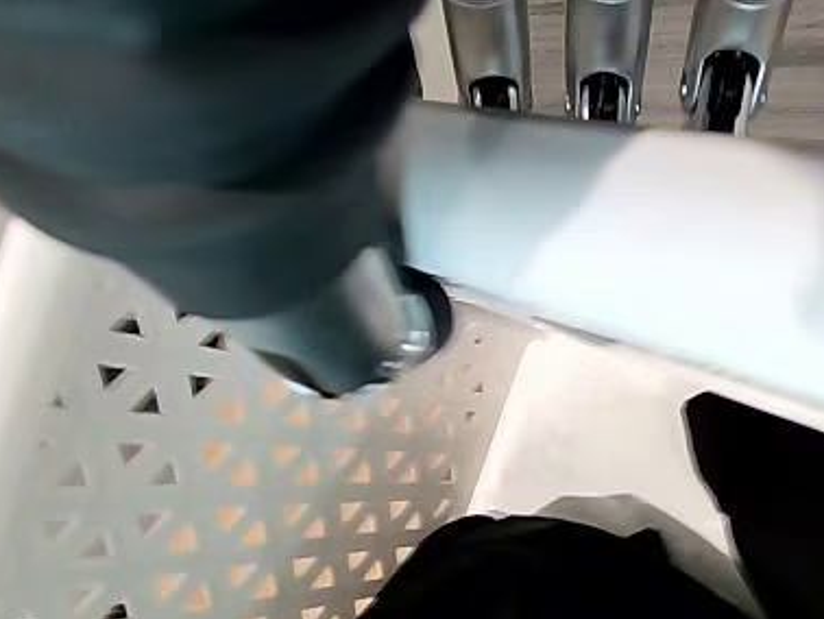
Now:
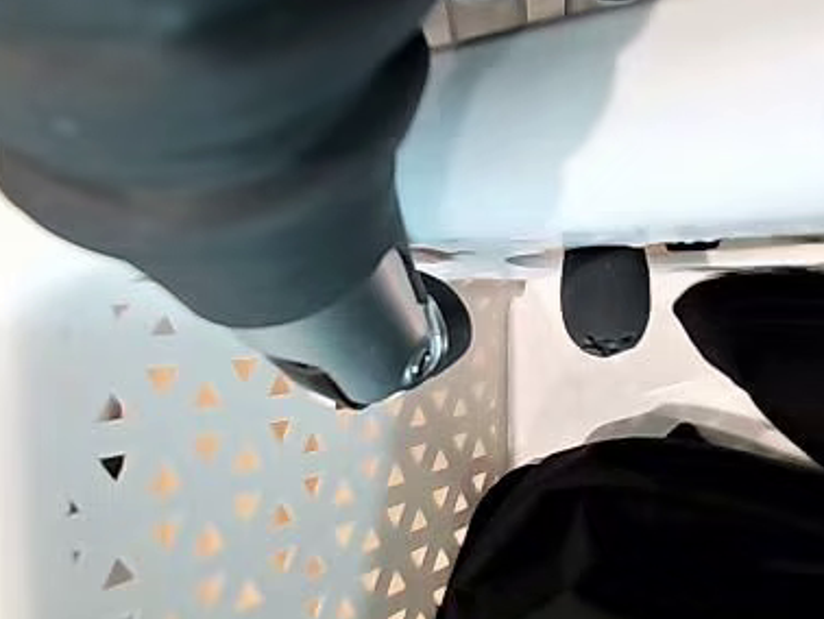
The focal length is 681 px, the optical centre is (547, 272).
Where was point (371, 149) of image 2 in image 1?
on the gripper
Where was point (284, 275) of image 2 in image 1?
on the gripper
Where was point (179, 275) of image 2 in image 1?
on the gripper
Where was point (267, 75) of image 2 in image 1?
on the gripper
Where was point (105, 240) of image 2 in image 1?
on the gripper
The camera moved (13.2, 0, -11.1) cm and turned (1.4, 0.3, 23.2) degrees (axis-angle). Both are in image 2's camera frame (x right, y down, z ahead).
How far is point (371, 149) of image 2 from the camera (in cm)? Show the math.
In image 1: it moves with the camera, so can't triangulate
Depth by eye ≈ 6.8 cm
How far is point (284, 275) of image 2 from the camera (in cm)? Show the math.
In image 1: it moves with the camera, so can't triangulate
Depth by eye ≈ 7.2 cm
